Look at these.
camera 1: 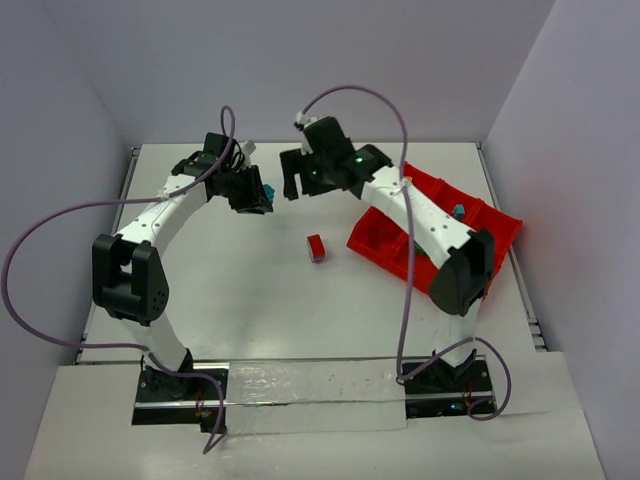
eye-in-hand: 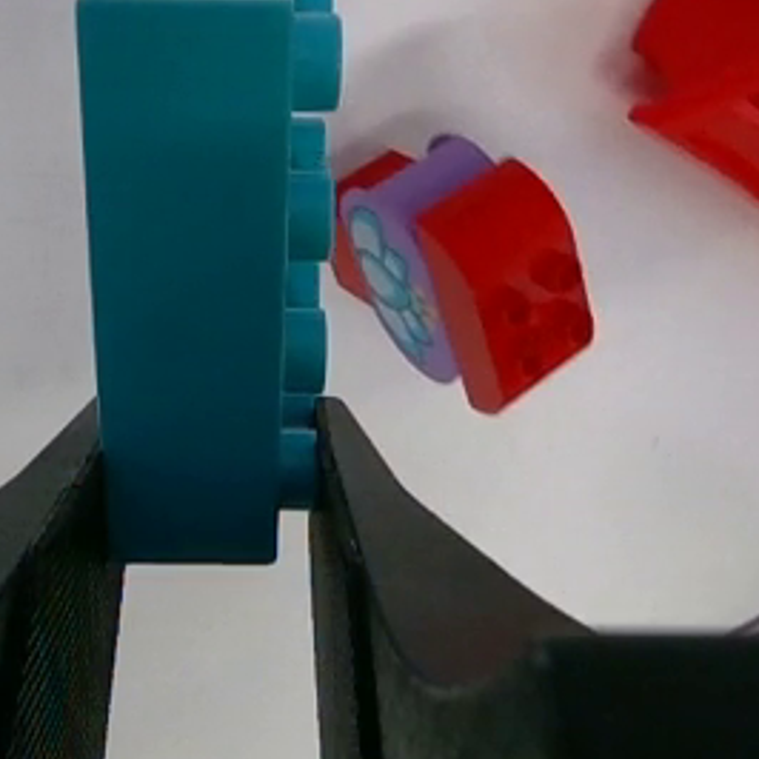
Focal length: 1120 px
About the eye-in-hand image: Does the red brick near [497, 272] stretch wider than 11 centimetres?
nope
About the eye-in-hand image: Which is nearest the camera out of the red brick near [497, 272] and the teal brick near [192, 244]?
the teal brick
